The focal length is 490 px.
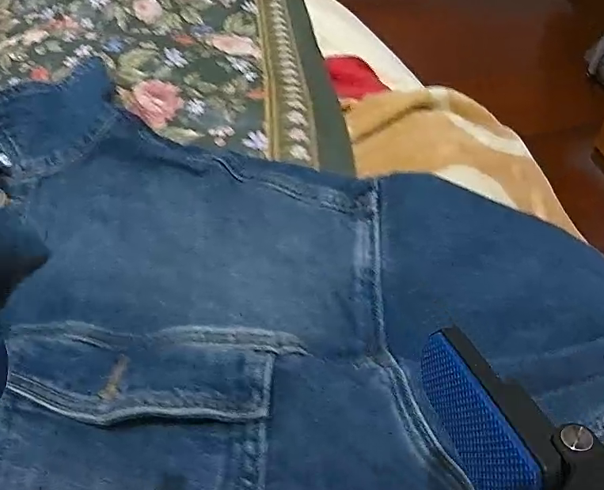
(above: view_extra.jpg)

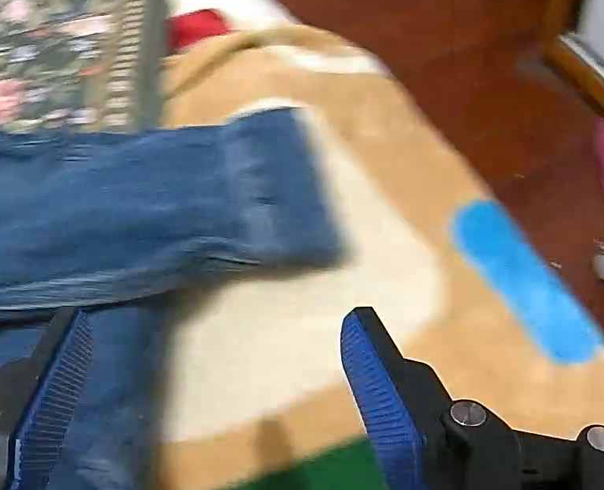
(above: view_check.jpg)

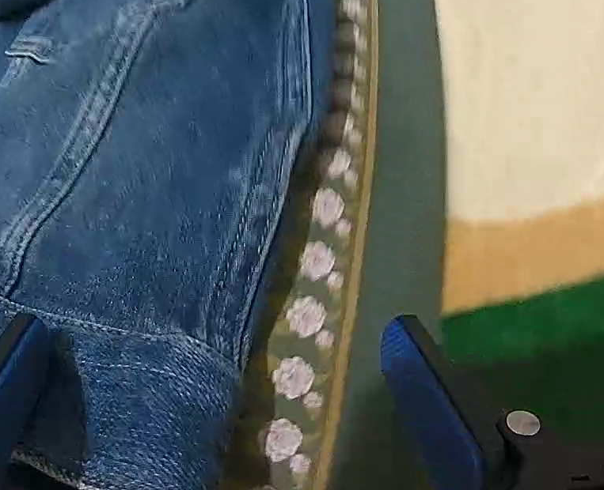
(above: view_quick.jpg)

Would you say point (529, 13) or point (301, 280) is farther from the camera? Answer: Point (529, 13)
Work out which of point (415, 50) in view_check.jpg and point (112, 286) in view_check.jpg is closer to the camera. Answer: Point (112, 286) in view_check.jpg
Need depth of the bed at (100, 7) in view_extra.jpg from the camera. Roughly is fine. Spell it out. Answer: Four hundred seventy-four millimetres
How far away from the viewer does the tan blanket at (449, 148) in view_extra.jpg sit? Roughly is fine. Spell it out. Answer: Three hundred thirty-two millimetres
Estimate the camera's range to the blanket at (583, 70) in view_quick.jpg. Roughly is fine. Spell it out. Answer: One hundred sixty-two millimetres
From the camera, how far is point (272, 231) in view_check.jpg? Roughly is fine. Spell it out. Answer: Two hundred thirty millimetres
